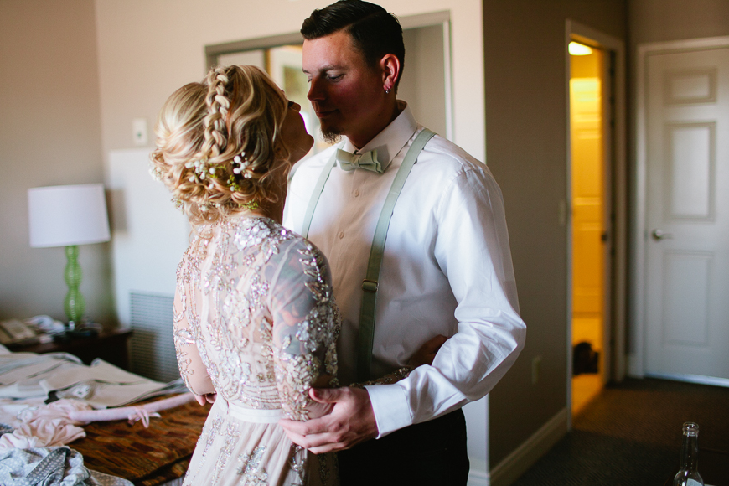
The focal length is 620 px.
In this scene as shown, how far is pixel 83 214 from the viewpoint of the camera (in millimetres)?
3588

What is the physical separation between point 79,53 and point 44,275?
4.71 ft

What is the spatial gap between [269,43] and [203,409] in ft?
6.32

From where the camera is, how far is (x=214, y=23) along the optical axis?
3507mm

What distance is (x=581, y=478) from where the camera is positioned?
9.82ft

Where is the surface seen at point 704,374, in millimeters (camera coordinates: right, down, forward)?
(2352, 914, 4268)

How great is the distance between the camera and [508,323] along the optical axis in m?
1.24

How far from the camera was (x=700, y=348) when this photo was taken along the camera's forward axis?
425 centimetres

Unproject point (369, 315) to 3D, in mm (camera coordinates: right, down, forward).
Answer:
(10, 158, 1346)

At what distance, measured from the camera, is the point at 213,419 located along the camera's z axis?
1266 millimetres

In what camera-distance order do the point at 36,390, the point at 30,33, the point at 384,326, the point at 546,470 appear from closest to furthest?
1. the point at 384,326
2. the point at 36,390
3. the point at 546,470
4. the point at 30,33

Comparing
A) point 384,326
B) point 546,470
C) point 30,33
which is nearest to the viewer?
point 384,326

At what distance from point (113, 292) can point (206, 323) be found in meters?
3.34

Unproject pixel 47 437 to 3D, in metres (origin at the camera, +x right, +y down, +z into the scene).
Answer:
(-1.06, 0.65, 2.07)

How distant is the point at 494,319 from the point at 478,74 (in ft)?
5.54

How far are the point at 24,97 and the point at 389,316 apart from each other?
10.8 feet

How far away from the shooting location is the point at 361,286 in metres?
1.39

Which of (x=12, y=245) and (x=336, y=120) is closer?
(x=336, y=120)

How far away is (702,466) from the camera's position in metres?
1.99

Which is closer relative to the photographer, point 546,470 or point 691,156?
point 546,470

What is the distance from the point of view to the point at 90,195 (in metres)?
3.62

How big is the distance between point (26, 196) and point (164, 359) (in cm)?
128

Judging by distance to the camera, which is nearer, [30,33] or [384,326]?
[384,326]
